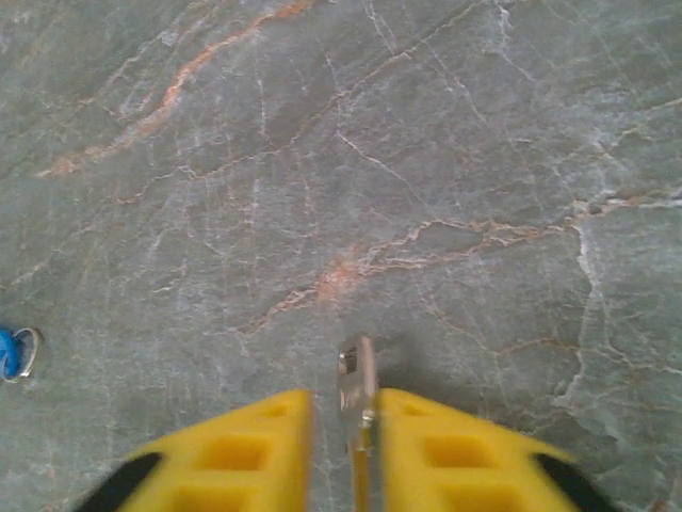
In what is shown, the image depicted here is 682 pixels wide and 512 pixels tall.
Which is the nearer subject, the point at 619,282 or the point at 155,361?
the point at 619,282

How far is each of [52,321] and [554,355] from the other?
0.197m

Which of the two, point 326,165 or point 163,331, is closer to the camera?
point 326,165

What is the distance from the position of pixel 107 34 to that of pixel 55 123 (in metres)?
0.052

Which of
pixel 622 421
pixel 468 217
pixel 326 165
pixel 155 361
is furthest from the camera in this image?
pixel 155 361

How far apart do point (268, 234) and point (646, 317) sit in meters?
0.101

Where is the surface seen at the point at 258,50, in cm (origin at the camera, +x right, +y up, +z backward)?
(-3.2, 7.3, -15.1)

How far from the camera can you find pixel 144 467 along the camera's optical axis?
0.061m

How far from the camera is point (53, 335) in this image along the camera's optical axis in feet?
0.589

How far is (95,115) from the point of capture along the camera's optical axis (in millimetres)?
194

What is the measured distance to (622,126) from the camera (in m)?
0.092

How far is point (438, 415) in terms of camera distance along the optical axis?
77mm

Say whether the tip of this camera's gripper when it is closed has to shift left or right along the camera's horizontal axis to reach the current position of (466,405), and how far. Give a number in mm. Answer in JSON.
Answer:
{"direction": "right", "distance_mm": 28}

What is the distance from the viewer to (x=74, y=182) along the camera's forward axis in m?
0.193

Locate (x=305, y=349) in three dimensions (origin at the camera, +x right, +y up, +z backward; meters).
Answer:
(-0.012, -0.028, -0.120)

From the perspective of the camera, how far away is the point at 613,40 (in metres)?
0.096

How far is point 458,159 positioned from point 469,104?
1.5cm

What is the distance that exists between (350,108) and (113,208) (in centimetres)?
11.3

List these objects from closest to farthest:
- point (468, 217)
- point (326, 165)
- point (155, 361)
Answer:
point (468, 217)
point (326, 165)
point (155, 361)

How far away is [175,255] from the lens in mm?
152

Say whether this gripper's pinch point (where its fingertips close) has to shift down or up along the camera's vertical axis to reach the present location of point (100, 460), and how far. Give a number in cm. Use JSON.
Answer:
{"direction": "down", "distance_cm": 4.1}

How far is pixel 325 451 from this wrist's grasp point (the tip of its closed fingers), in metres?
0.027

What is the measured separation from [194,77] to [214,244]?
0.072 m

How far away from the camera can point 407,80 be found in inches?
4.72

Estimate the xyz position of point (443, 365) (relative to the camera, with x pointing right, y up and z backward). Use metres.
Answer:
(0.024, -0.027, -0.101)

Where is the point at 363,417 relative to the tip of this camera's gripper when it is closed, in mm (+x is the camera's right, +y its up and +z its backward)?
(4, -2, -1)
